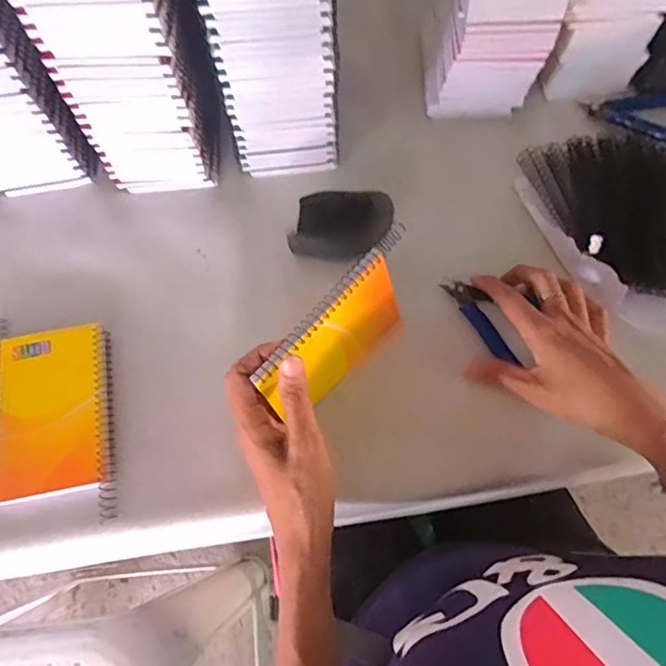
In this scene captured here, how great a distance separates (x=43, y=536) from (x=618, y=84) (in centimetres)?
64.6

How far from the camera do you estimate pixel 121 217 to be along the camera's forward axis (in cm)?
49.2

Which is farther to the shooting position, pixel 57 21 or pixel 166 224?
pixel 166 224

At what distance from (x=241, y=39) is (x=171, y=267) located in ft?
0.64

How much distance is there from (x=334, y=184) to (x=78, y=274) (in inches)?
9.70

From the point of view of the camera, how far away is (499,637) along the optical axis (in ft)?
0.87

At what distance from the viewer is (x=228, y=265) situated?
18.43 inches

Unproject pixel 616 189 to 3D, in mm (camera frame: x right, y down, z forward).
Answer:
(258, -131, 480)

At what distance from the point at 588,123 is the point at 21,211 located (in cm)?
54.1

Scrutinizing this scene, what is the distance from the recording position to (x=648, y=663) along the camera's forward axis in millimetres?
227

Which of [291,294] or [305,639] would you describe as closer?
[305,639]

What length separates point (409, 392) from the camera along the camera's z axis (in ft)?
1.41

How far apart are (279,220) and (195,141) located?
0.314 feet

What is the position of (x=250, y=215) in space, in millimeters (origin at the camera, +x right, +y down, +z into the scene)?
(-76, -109, 485)

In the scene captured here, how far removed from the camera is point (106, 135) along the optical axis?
0.43 meters

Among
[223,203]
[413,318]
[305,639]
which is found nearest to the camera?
[305,639]

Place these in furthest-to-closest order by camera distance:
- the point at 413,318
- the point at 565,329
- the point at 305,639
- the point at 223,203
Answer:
the point at 223,203 > the point at 413,318 > the point at 565,329 > the point at 305,639

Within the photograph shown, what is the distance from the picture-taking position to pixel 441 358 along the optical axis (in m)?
0.43

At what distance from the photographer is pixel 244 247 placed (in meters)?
0.47

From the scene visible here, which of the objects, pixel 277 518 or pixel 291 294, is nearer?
pixel 277 518

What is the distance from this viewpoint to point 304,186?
0.49m

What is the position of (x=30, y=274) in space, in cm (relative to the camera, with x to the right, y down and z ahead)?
(-26.9, -5.2, 46.9)

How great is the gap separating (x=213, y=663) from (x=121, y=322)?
2.922ft
